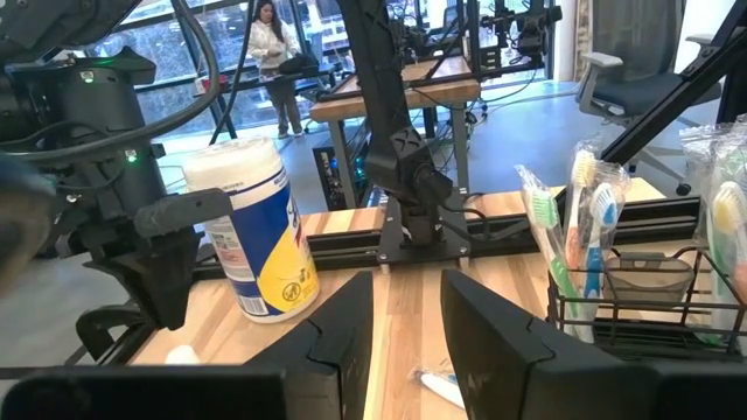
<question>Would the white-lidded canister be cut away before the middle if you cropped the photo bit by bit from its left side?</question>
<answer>Yes.</answer>
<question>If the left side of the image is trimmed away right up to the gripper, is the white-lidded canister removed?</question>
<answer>Yes.</answer>
